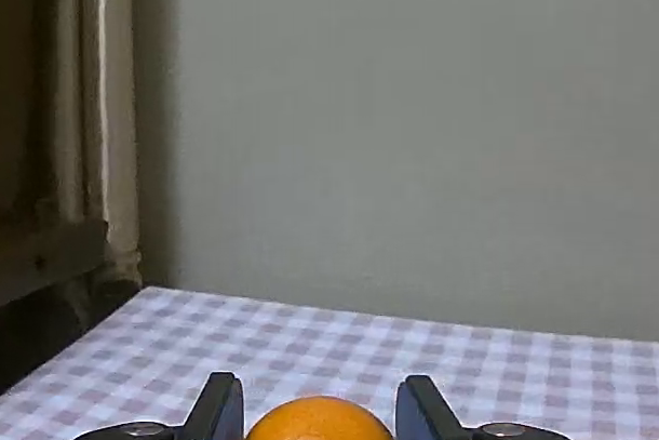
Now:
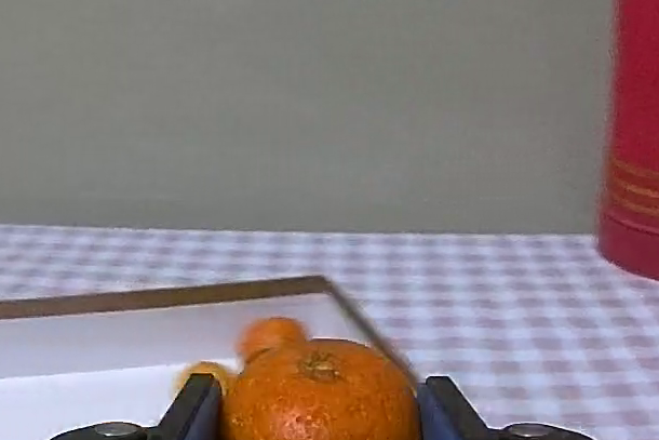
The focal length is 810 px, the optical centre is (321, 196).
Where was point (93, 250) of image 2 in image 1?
[474, 357]
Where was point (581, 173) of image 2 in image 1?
out of view
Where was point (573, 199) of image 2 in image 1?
out of view
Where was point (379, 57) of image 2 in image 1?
out of view
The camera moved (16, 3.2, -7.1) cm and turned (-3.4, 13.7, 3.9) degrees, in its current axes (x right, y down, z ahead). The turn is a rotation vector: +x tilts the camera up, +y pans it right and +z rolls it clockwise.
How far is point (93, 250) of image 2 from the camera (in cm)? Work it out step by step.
Same point in image 1: (474, 357)
Lens distortion: too large to triangulate
Depth ≈ 62.4 cm
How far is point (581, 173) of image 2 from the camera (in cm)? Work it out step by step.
Same point in image 1: out of view, so can't triangulate
Depth ≈ 69.0 cm
